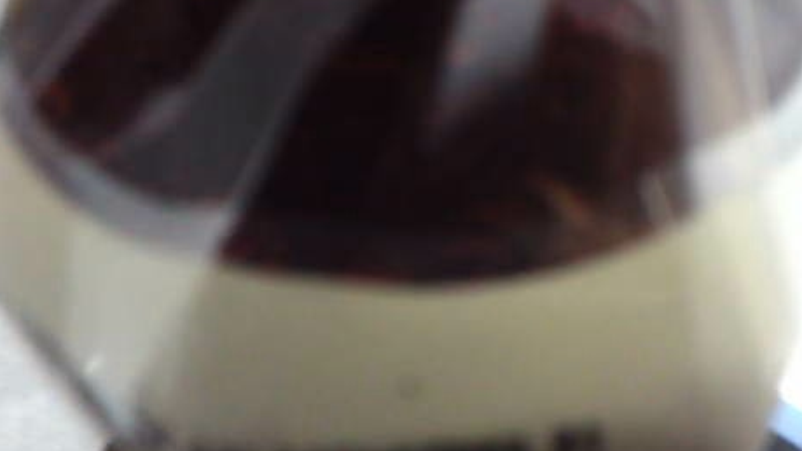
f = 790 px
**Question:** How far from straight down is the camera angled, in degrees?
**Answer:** 50

